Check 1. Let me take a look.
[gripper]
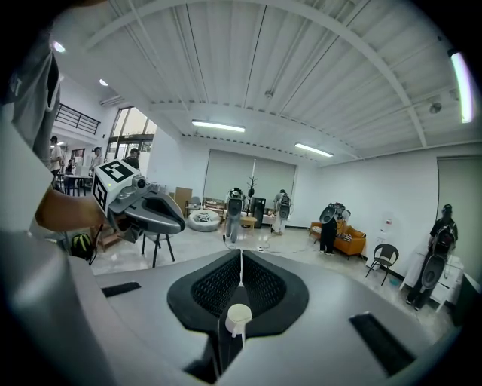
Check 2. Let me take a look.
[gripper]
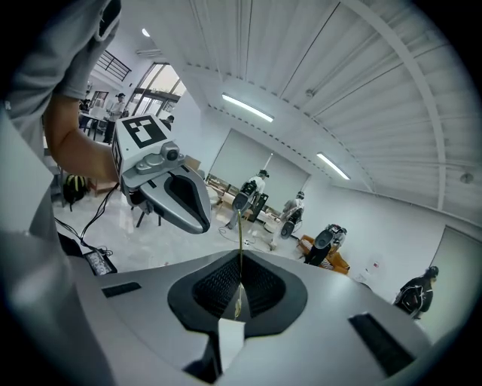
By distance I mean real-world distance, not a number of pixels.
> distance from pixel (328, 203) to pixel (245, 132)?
399 cm
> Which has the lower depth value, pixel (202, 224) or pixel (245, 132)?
pixel (202, 224)
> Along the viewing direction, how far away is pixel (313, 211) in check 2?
416 cm
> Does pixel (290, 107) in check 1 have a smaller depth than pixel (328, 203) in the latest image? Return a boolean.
true
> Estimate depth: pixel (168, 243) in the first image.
137 cm
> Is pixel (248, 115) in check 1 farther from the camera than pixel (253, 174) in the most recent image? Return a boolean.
false
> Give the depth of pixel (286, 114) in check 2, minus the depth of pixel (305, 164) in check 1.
-213 cm
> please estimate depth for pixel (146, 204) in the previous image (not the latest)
18 cm
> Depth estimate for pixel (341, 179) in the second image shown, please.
326 cm
